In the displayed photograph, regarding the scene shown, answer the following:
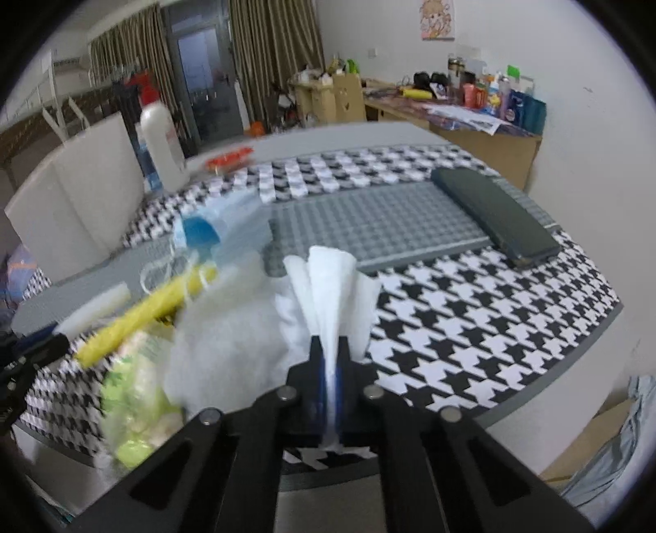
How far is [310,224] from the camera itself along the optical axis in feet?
0.721

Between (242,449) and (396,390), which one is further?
(396,390)

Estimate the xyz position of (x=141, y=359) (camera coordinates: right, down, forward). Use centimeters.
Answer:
(-9.3, 4.0, 9.5)

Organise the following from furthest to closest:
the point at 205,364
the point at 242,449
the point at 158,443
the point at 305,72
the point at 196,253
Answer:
the point at 305,72 → the point at 196,253 → the point at 205,364 → the point at 158,443 → the point at 242,449

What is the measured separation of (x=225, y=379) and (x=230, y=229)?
9.1cm

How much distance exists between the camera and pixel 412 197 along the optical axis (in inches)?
9.51

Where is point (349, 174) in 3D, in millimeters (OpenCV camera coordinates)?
(25, -126, 284)

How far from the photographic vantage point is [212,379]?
0.347 feet

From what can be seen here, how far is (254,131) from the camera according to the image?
2.754 m

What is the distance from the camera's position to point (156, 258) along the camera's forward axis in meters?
0.214

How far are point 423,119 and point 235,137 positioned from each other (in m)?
3.509

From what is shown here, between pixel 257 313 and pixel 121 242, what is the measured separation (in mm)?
269

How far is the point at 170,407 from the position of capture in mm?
93

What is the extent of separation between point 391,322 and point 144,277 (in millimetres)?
225

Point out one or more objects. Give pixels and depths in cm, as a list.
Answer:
- white tissue (332,283): 12.8 cm
- houndstooth tablecloth (471,312): 14.7 cm
- dark flat case (496,213): 19.7 cm

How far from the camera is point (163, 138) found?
248mm

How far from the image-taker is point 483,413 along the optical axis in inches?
4.07

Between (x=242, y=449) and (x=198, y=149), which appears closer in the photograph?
(x=242, y=449)
